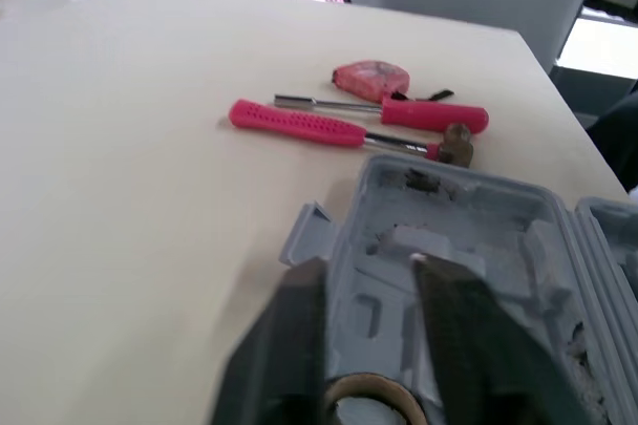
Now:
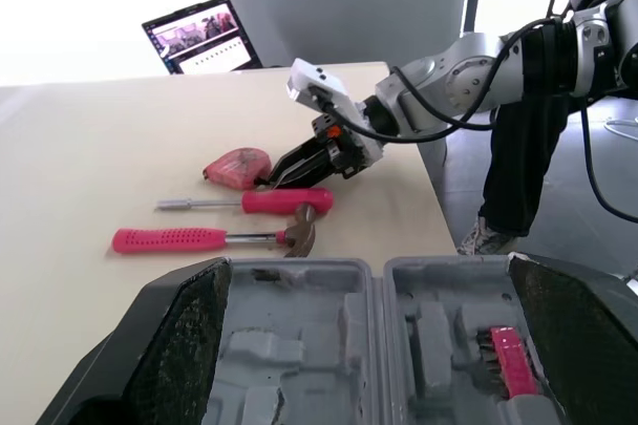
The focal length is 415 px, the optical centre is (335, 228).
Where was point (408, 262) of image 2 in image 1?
[610, 205]
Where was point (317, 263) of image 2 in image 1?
[491, 181]
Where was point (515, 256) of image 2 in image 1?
on the gripper
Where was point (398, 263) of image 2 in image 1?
[596, 204]
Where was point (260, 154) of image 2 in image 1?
[399, 71]
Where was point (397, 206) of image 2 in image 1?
[561, 156]
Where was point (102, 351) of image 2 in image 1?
on the gripper
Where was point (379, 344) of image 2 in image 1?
[596, 282]
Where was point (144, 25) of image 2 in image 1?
out of view
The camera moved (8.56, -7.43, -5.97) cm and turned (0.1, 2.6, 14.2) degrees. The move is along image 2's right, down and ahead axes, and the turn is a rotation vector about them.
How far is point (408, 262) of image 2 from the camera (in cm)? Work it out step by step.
Match in image 1: (610, 205)
Lens distortion: small
Corrected for the turn = (610, 205) rotated by (-0.1, -2.6, -14.2) degrees = (570, 144)
Disparity in x = 570 − 408 = 162 px
Pixels from centre = 570 − 335 = 235 px
Depth = (focal length × move right − pixels from centre × move ahead) ÷ disparity = (415 × 8.56 − 235 × (-5.97)) ÷ 162 = (3552.4 − (-1402.95)) ÷ 162 = 4955.35 ÷ 162 = 30.6 cm
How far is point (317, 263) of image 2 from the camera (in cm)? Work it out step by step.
Match in image 1: (491, 181)
Lens distortion: small
Corrected for the turn = (491, 181) rotated by (-0.1, -2.6, -14.2) degrees = (454, 148)
Disparity in x = 454 − 317 = 137 px
Pixels from centre = 454 − 335 = 119 px
Depth = (focal length × move right − pixels from centre × move ahead) ÷ disparity = (415 × 8.56 − 119 × (-5.97)) ÷ 137 = (3552.4 − (-710.43)) ÷ 137 = 4262.83 ÷ 137 = 31.1 cm
